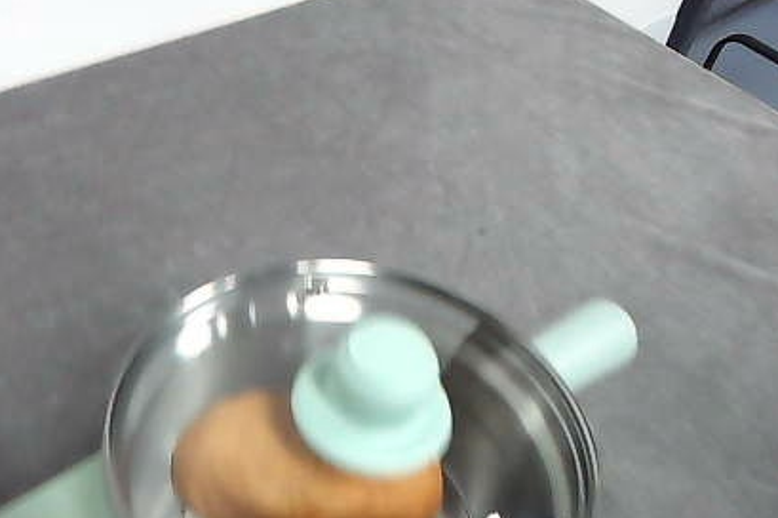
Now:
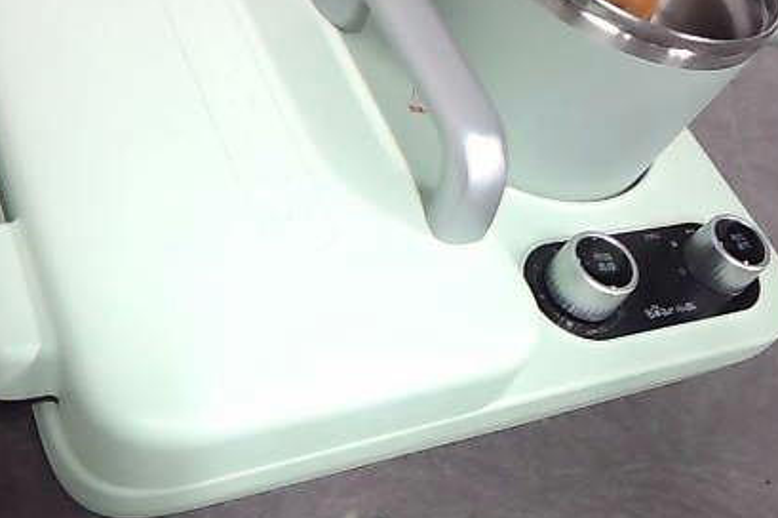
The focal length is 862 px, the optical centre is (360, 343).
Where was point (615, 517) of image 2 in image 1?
out of view
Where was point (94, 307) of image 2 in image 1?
out of view
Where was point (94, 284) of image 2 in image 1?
out of view
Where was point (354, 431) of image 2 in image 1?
out of view
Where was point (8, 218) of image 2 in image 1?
out of view
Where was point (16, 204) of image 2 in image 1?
out of view
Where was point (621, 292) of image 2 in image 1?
out of view
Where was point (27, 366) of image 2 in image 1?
out of view
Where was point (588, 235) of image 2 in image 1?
out of view
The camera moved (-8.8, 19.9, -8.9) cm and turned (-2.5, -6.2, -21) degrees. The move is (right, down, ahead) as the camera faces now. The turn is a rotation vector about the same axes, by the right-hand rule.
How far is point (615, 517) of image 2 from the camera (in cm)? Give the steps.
Match in image 1: out of view, so can't triangulate
Depth: about 38.1 cm
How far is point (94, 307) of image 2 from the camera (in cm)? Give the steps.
Match in image 1: out of view, so can't triangulate
Depth: about 25.0 cm
